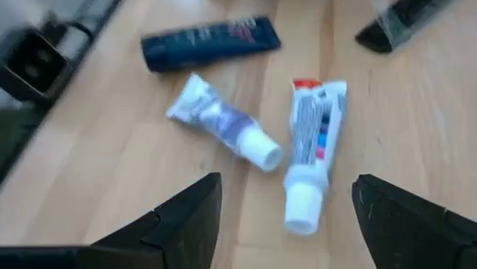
(1) If a grayscale depth render shows close things white and distant things black, which would be whiter, the white cap seen at (304, 195) or the dark blue tube seen at (176, 50)? Answer in JSON.
Solution: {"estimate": "the white cap"}
(2) From the camera's view, a person staring at the dark blue tube seen at (176, 50) hears 'look at the white cap seen at (304, 195)'. Which way do they turn, right or left? Answer in JSON.
Solution: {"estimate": "right"}
(3) If a hand at the photo's centre retreats from the small white tube seen at (318, 98), does it go left or right? Answer in JSON.
Solution: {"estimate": "left"}
(4) If the image is rotated 180 degrees, which side of the small white tube seen at (318, 98) does the dark blue tube seen at (176, 50) end up on: left or right? Answer in JSON.
Solution: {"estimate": "right"}
(5) Suppose a laser rangefinder on the camera measures both. Which reflection returns later, the dark blue tube seen at (176, 50) or the white cap seen at (304, 195)? Answer in JSON.
Solution: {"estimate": "the dark blue tube"}
